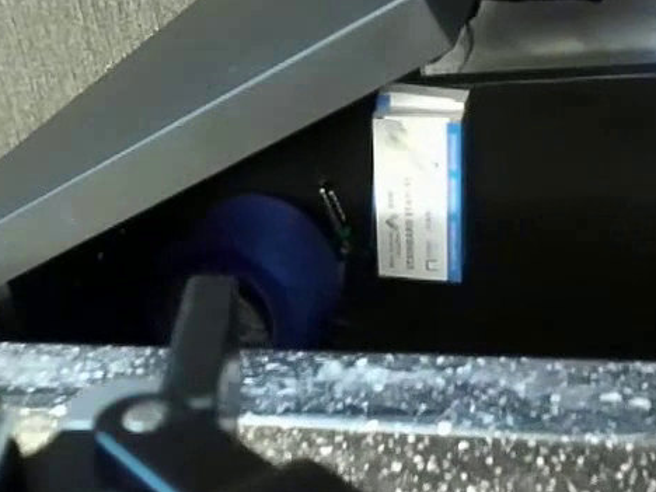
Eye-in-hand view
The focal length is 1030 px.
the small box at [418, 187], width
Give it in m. ~0.056 m
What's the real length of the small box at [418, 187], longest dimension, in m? ~0.129 m
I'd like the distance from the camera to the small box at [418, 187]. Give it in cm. ~64.4 cm
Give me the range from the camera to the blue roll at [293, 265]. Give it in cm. ~66.3 cm
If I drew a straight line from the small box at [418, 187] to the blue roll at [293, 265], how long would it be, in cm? ~9.6 cm
